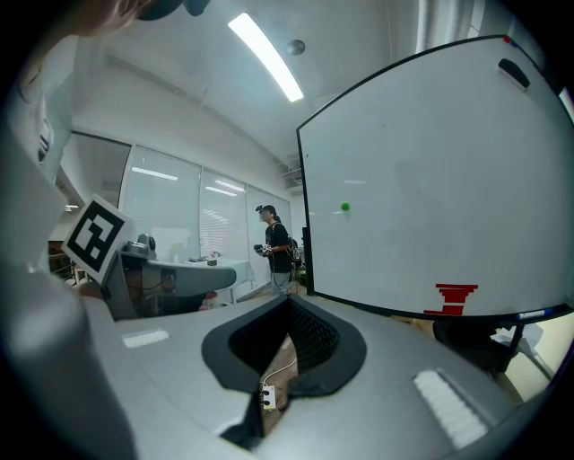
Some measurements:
camera depth of the surface at (246, 254) (cm): 272
closer one (the surface at (347, 140), the surface at (230, 179)): surface at (347, 140)
more remote of the surface at (189, 141) and the surface at (266, 125): surface at (266, 125)
viewer distance to the surface at (277, 147) (cm): 298
range to the surface at (265, 146) (cm): 292
